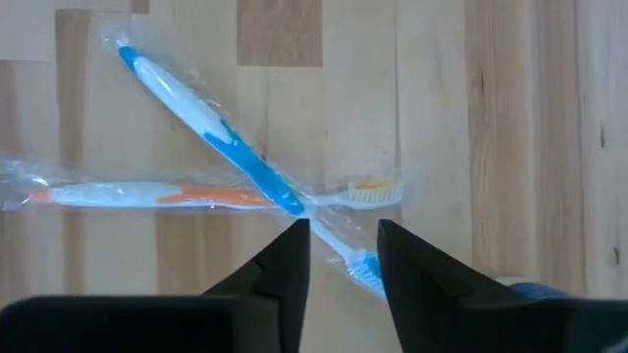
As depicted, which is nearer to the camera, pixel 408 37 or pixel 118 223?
pixel 118 223

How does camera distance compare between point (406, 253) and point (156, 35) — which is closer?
point (406, 253)

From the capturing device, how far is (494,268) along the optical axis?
19.0 centimetres

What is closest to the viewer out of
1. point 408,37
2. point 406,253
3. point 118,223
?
point 406,253

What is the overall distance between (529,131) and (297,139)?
0.471 ft

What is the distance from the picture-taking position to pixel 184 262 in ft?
0.539

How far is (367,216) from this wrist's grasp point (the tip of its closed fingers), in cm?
7.2

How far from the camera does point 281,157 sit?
0.172 m

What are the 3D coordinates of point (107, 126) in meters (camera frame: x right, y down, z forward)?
(-0.104, -0.026, 0.159)

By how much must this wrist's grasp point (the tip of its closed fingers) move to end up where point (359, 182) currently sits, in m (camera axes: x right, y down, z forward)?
(0.015, -0.016, 0.069)

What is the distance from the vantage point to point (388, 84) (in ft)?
0.595

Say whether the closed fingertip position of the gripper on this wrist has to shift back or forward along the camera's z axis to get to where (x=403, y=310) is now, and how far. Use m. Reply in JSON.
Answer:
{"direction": "back", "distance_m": 0.028}

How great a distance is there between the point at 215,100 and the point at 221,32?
0.119 ft

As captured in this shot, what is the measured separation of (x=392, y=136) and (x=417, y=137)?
0.015 meters

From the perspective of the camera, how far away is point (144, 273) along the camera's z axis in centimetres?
16.1

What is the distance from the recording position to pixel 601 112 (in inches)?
7.96

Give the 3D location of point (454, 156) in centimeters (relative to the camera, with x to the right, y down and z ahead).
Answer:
(8.3, -1.3, 18.7)

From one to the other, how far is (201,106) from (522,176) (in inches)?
7.50

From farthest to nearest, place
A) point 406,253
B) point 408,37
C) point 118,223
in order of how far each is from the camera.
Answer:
point 408,37 → point 118,223 → point 406,253

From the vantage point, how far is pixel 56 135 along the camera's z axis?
0.512 feet

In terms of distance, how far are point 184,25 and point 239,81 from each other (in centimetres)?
4.0

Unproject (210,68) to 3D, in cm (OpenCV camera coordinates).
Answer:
(-5.4, -5.8, 16.7)

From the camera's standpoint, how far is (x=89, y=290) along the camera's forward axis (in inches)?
6.20

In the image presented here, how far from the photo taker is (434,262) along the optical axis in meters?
0.072

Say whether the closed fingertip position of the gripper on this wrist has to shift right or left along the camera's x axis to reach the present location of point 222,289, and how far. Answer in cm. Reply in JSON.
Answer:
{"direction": "left", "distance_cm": 2.8}

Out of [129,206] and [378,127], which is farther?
[378,127]

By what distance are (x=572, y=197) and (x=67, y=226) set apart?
0.289 meters
